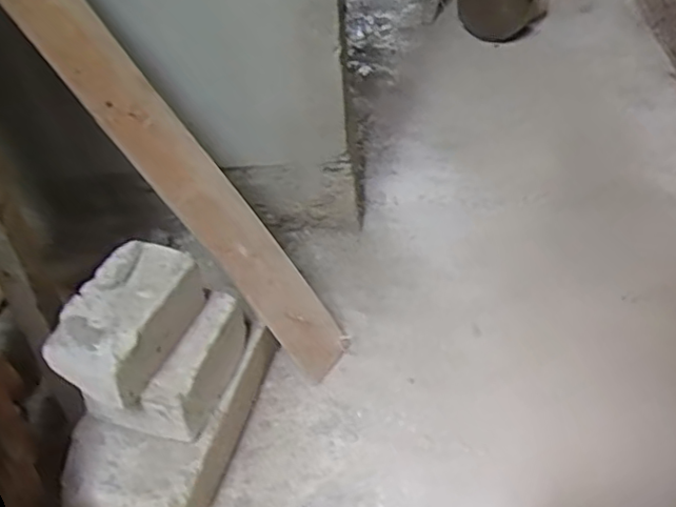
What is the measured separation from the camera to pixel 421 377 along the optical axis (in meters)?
1.08

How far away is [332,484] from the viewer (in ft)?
3.20

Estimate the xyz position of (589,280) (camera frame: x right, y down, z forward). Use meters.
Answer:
(0.448, 0.048, 1.210)

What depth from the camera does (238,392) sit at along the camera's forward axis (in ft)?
3.31

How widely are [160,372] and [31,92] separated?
1.623ft

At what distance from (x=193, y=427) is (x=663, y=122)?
134.5 cm

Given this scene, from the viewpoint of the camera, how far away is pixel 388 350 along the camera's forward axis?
1123 millimetres

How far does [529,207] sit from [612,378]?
1.483ft

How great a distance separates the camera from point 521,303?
3.865ft

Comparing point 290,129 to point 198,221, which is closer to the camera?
point 198,221

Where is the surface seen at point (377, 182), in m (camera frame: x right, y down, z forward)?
(0.088, -0.159, 1.514)

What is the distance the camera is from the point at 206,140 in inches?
47.52

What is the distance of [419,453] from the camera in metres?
1.00

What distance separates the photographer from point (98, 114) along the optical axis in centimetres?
93.7

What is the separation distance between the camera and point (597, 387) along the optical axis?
1.05 metres

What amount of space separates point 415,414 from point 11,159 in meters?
0.78

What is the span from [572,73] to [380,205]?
31.65 inches

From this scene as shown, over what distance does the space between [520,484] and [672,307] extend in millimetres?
452

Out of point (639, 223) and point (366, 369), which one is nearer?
point (366, 369)

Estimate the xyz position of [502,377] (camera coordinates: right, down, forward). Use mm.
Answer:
(261, 196, 1077)

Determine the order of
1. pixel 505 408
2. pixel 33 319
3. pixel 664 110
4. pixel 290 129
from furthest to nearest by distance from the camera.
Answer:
pixel 664 110
pixel 290 129
pixel 505 408
pixel 33 319

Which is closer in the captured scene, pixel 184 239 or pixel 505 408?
pixel 505 408

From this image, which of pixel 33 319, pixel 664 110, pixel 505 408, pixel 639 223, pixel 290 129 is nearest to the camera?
pixel 33 319
